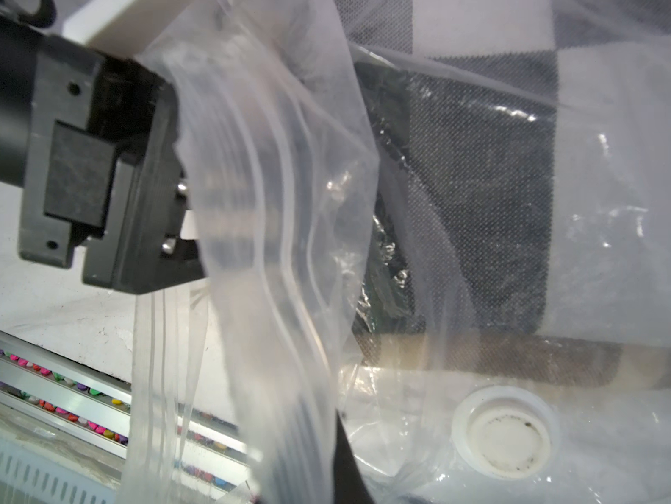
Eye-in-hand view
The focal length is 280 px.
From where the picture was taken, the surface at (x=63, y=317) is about 10.4 inches away.
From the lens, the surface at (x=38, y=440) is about 10.6 inches away.
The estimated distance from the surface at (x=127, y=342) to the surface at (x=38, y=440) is 5.6 inches.
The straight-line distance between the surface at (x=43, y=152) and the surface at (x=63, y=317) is 11.0 inches.
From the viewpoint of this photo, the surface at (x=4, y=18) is 3.4 inches away.
